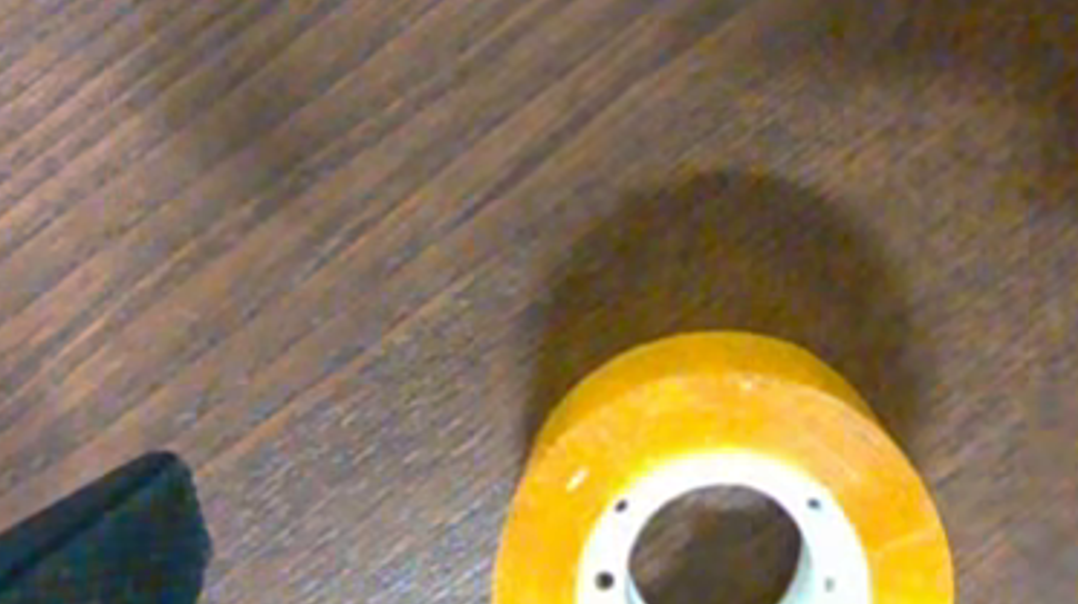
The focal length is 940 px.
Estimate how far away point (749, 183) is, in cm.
12.6
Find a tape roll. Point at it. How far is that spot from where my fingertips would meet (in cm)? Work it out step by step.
Where the fingertips would meet: pixel (651, 499), depth ≈ 9.5 cm
Tape roll: pixel (712, 408), depth ≈ 10.9 cm
Forward = object depth − fingertip depth = 10.9 − 9.5 = 1.4 cm
Right of the fingertips ≈ 0.7 cm
Down from the fingertips ≈ -0.6 cm
Straight-line distance = √(forward² + right² + down²) = √(1.4² + 0.7² + (-0.6)²) = 1.7 cm
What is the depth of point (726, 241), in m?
0.126
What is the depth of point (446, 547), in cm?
13.0
